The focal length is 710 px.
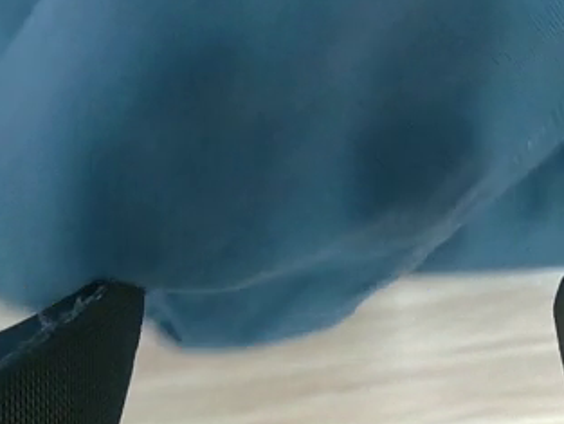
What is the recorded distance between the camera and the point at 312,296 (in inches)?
8.18

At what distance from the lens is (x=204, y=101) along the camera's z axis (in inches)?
5.93

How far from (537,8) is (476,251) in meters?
0.082

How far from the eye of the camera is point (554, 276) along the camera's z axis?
0.727ft

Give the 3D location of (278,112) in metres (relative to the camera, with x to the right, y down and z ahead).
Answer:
(0.000, -0.021, 0.151)

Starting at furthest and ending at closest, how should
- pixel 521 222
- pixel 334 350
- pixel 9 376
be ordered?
1. pixel 334 350
2. pixel 521 222
3. pixel 9 376

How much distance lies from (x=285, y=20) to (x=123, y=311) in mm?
67

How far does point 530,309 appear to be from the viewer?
0.225 meters

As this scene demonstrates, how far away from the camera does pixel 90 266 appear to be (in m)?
0.159

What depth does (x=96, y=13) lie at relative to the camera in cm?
14.9

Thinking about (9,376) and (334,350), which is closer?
(9,376)

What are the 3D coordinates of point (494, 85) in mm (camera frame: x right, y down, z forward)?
(44, -26, 143)

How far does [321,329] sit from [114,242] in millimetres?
92

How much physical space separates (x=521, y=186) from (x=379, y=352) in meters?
0.078

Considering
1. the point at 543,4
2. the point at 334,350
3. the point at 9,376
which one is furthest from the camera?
the point at 334,350

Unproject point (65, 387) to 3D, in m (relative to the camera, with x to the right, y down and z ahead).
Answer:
(-0.034, 0.028, 0.117)

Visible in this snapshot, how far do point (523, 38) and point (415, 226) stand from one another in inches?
1.87

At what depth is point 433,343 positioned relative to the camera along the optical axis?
230 millimetres

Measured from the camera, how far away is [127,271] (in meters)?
0.160

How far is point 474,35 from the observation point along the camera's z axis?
14.1cm

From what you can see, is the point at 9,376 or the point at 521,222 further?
the point at 521,222

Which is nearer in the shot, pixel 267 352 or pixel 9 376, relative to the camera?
pixel 9 376

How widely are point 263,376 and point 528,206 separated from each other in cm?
10.4
